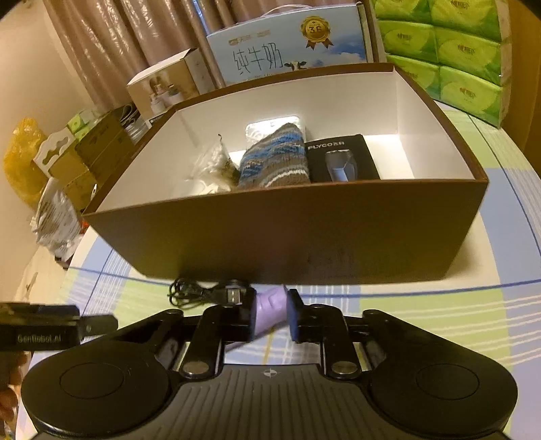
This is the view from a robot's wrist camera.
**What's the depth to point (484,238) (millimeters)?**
192 millimeters.

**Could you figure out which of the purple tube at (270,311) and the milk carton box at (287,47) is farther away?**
The milk carton box, by depth.

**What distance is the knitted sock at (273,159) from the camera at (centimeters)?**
Close to 25.4 centimeters.

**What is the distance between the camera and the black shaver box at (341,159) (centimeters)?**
25.3 centimeters or so.

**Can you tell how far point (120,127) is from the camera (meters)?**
1.097 meters or so.

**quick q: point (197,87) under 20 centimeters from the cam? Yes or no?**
No.

